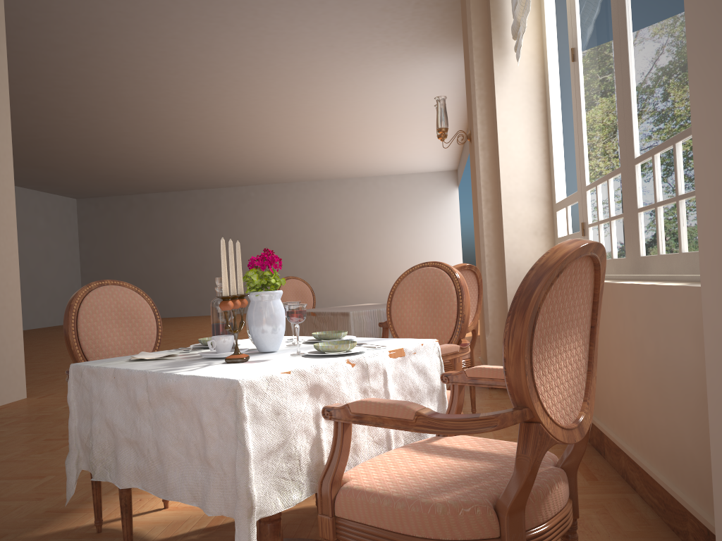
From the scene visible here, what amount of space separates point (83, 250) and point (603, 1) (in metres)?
20.0

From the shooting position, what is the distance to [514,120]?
14.6 feet

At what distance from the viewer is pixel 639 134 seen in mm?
2578

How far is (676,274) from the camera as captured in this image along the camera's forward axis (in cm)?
225

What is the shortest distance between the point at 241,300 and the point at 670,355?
1.33 m

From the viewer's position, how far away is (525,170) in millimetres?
4431

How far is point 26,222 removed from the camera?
58.0 ft

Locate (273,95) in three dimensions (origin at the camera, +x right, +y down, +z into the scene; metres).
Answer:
(-1.44, -3.03, 10.37)

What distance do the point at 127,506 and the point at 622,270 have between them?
7.46ft

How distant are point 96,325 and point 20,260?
17.2 m

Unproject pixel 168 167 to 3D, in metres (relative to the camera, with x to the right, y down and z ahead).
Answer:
(-4.89, -2.82, 15.92)

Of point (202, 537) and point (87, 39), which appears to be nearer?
point (202, 537)

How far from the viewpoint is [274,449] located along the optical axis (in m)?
1.38

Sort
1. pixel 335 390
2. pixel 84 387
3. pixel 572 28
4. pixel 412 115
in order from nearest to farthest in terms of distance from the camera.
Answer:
pixel 335 390 < pixel 84 387 < pixel 572 28 < pixel 412 115

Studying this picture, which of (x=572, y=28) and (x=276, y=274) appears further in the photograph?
(x=572, y=28)

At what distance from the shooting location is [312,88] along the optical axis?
1011 cm

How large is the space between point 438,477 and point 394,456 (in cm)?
20

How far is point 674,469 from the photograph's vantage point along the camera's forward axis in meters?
1.98

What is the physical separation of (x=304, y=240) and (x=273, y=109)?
27.7 ft

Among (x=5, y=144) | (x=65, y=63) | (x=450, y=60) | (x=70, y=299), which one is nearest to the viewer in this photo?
(x=70, y=299)

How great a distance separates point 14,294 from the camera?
543 cm

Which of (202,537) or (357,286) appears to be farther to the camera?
(357,286)

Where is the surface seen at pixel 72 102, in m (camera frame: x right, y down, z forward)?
(-4.66, -2.84, 10.11)
